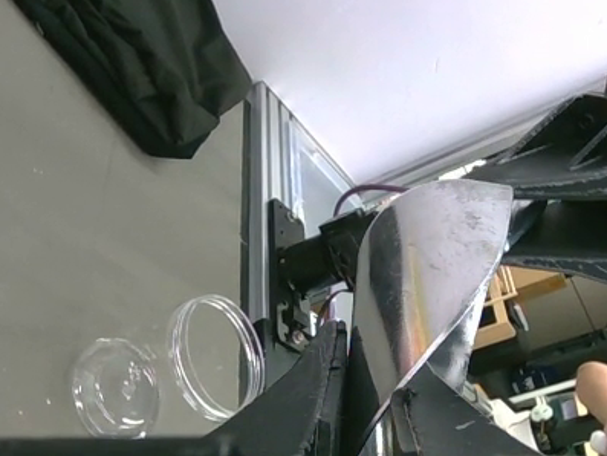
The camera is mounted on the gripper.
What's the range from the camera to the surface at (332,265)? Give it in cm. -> approx. 67.3 cm
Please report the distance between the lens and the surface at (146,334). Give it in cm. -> approx. 48.9 cm
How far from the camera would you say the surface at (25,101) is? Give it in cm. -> approx. 47.6 cm
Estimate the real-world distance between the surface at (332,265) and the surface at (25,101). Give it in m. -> approx. 0.342 m
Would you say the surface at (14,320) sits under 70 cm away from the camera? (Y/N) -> Y
